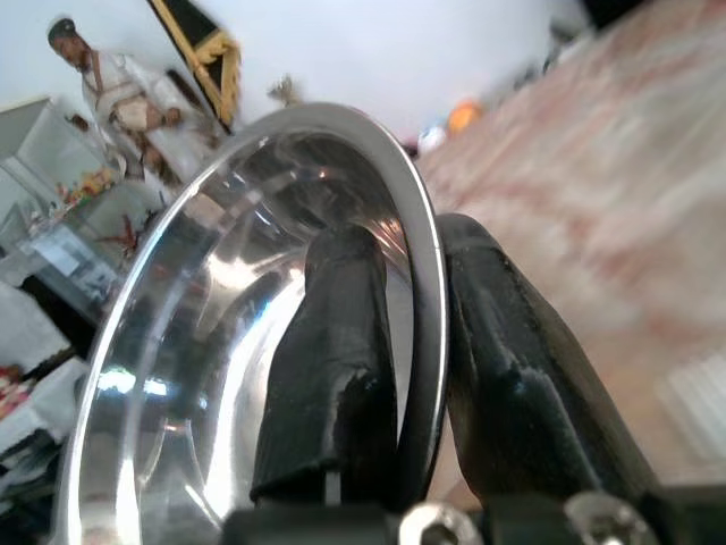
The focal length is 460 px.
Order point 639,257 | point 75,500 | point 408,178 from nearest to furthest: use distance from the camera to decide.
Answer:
point 408,178, point 75,500, point 639,257

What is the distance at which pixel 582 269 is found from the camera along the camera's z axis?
278 millimetres

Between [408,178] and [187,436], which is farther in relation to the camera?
[187,436]

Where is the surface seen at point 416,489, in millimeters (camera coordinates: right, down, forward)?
(8, 31, 64)

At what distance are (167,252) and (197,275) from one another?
13 mm

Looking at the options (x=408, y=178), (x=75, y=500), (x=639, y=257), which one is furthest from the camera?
(x=639, y=257)

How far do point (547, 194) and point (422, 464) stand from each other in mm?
389

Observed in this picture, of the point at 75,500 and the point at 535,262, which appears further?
the point at 535,262

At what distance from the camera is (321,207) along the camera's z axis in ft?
0.463

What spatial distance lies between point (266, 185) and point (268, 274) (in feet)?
0.105

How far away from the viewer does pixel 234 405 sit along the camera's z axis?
15.8 cm

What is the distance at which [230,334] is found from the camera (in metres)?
0.160

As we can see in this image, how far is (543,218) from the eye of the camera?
0.369 metres

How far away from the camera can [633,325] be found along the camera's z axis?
214mm

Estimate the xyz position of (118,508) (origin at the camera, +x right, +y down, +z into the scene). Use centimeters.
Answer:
(-7.2, 7.1, 13.4)

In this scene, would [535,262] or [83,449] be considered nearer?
[83,449]

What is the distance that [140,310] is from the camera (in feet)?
0.519

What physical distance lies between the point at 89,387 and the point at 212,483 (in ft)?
0.171

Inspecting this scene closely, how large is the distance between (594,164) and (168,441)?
0.383 m

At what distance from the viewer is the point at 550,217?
0.363 meters

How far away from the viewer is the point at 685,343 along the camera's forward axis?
0.184 meters

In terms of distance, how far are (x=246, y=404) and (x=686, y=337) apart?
0.177 metres

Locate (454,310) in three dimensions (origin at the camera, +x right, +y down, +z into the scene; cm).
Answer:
(1.4, 0.6, 6.8)
